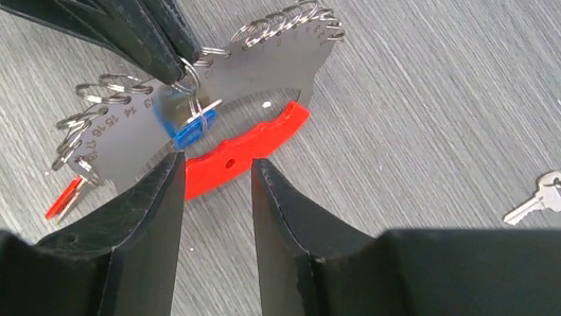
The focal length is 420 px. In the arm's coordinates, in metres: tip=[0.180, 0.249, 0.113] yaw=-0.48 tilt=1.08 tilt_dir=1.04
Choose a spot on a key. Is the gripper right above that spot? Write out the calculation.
Key: pixel (522, 211)
Going straight down, the gripper lands at: (202, 179)
Gap right in the image ≈ 0.206 m
Gap up in the image ≈ -0.016 m
Image right, in the arm's axes = (cos(yaw), sin(yaw)) = (cos(-0.48), sin(-0.48)) = (0.887, -0.462)
Image up, in the arm's axes = (-sin(yaw), cos(yaw)) = (0.462, 0.887)
Move = gap right * image right + gap up * image up = 0.206 * (0.887, -0.462) + (-0.016) * (0.462, 0.887) = (0.175, -0.109) m
Goal = tip + move = (0.180, 0.249) + (0.175, -0.109) = (0.355, 0.140) m
Length of the move = sqrt(0.175^2 + (-0.109)^2) = 0.206 m
Lined up (within 0.02 m)? 0.206 >= 0.02, so no
